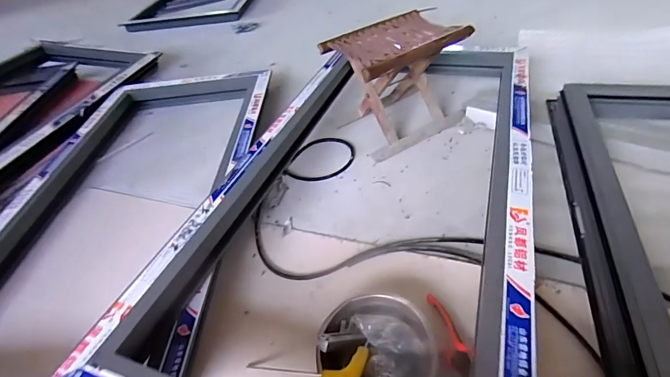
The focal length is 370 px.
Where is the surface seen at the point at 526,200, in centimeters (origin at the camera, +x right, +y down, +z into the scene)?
(32.9, 2.0, 63.7)

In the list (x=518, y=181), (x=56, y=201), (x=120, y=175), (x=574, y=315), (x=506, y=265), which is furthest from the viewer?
(x=120, y=175)

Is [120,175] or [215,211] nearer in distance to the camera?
[215,211]

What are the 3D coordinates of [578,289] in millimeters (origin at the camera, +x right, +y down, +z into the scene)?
(434, 180, 661)

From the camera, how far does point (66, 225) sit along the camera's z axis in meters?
0.939

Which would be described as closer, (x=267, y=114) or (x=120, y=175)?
(x=120, y=175)

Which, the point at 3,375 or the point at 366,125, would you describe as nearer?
the point at 3,375

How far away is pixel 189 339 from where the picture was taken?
0.595 m

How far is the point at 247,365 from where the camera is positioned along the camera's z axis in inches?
24.67

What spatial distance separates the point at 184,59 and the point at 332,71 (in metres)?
0.933

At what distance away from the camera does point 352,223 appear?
33.07 inches

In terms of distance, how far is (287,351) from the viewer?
2.110 feet

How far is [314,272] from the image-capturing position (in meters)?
0.754

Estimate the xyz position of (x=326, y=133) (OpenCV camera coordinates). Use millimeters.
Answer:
(-26, -163, 1108)

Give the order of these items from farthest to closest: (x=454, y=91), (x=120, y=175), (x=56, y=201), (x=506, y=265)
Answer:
(x=454, y=91) > (x=120, y=175) > (x=56, y=201) > (x=506, y=265)

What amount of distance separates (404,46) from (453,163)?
1.043 ft

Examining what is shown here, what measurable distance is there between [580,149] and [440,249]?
14.01 inches

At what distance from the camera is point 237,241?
0.817 metres

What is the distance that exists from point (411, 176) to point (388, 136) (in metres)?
0.141

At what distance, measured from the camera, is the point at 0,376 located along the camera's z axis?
2.384 ft

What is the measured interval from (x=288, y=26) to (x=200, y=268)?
1512mm

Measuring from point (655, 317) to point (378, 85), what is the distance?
2.437ft

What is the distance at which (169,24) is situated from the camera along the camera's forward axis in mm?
2071
